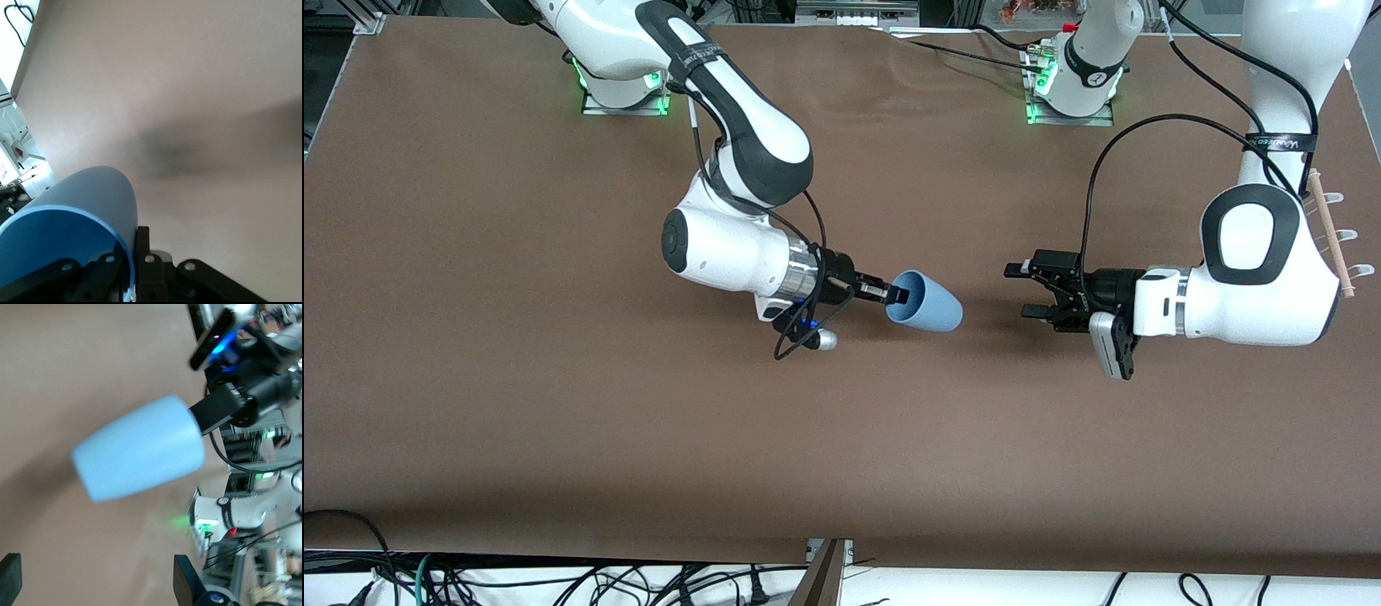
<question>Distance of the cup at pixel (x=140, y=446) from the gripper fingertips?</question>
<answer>Around 11.9 cm.</answer>
